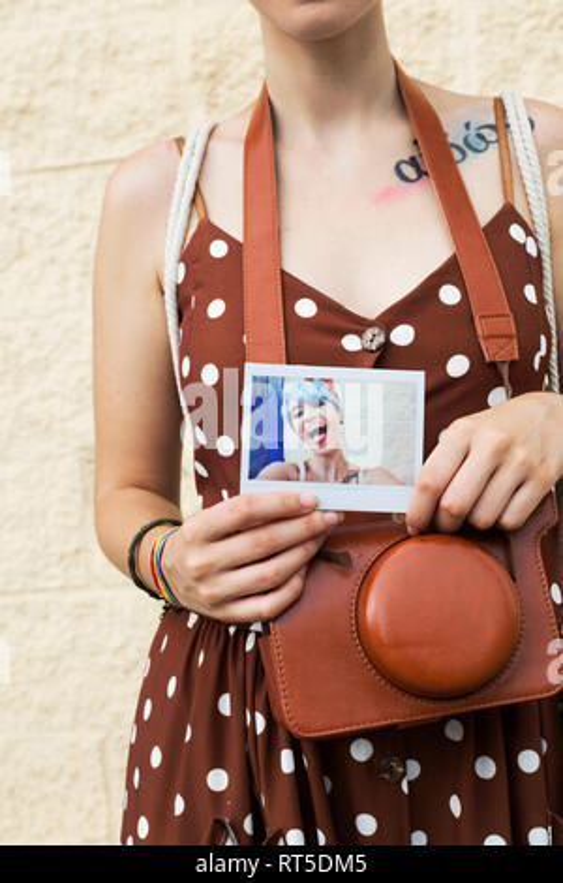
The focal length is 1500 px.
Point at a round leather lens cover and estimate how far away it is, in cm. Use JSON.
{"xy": [438, 615], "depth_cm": 88.1}
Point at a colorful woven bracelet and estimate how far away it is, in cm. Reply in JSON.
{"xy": [158, 568], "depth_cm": 100.4}
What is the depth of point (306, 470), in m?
0.924
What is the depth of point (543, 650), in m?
0.895
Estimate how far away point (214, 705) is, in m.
0.978
